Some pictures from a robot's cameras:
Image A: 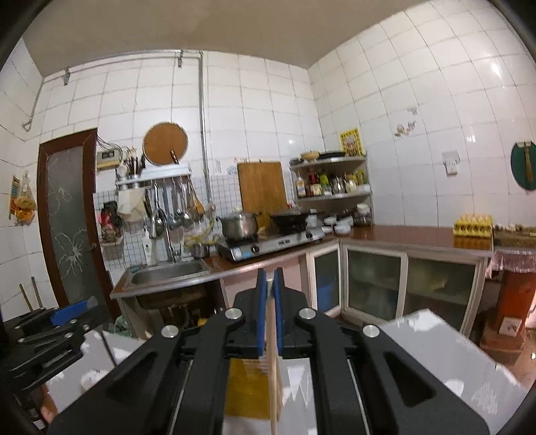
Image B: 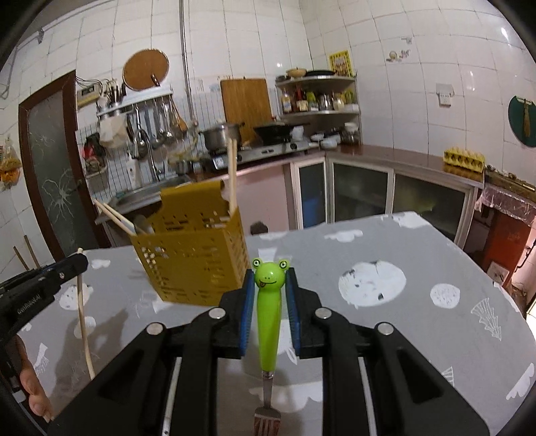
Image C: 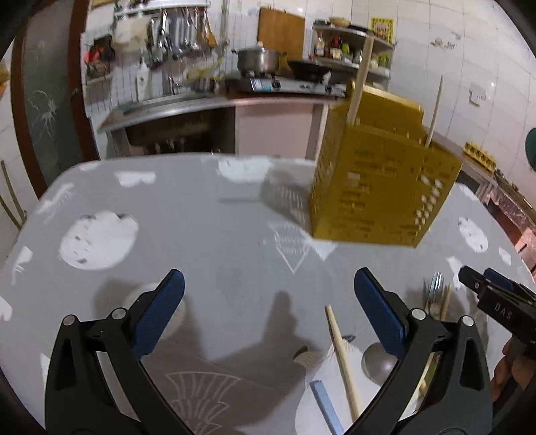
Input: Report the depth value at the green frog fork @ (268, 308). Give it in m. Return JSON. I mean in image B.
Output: {"estimate_m": 0.11}
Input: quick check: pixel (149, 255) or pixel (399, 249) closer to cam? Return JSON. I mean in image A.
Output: {"estimate": "pixel (399, 249)"}
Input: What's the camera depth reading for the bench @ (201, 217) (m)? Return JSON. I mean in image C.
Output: {"estimate_m": 0.23}
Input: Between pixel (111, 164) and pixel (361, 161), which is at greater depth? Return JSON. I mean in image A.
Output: {"estimate": "pixel (361, 161)"}
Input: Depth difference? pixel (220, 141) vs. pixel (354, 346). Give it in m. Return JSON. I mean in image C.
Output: {"estimate_m": 0.96}
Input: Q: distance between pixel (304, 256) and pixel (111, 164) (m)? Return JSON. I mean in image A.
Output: {"estimate_m": 1.55}
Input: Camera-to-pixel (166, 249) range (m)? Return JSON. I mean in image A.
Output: {"estimate_m": 1.41}
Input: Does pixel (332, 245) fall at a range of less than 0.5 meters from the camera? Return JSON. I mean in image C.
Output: {"estimate": true}
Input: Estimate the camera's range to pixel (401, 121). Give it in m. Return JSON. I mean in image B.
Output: {"estimate_m": 1.26}
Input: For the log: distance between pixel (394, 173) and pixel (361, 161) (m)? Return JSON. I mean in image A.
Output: {"estimate_m": 0.37}
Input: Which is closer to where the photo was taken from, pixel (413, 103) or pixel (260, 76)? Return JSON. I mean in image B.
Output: {"estimate": "pixel (413, 103)"}
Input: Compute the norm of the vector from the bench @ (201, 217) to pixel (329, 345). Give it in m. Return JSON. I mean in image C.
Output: {"estimate_m": 0.18}
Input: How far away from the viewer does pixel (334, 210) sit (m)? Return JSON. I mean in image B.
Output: {"estimate_m": 1.56}
